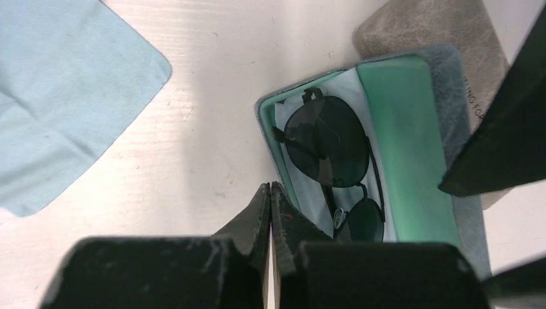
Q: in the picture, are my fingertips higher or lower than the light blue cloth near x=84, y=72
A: The fingertips are lower in the picture.
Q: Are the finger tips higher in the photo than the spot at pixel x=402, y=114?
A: No.
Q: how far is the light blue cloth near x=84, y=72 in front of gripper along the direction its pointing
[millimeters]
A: Around 57 mm to go.
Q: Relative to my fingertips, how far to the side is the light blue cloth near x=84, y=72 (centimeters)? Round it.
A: About 10 cm left, I think.
